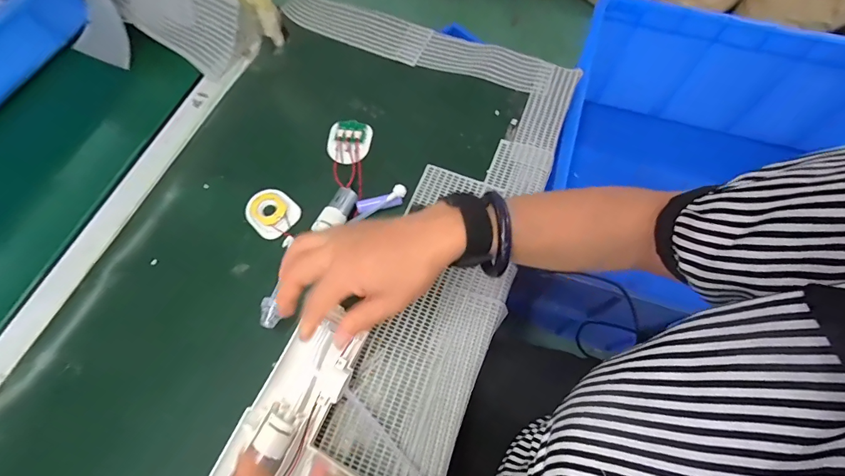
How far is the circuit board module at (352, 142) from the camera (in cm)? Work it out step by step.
Edges: (326, 142), (371, 142)
Physical size ≈ 5.3 cm
Size in the image = 371 - 326 = 45 px
Focal length ≈ 410 px
Depth = focal length × physical size / size in the image = 410 × 5.3 / 45 = 48.3 cm
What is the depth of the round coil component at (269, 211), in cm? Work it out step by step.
Edges: (251, 196), (288, 232)
Physical size ≈ 5.7 cm
Size in the image = √((288 - 251)² + (232 - 196)²) = 52 px
Depth = focal length × physical size / size in the image = 410 × 5.7 / 52 = 44.9 cm
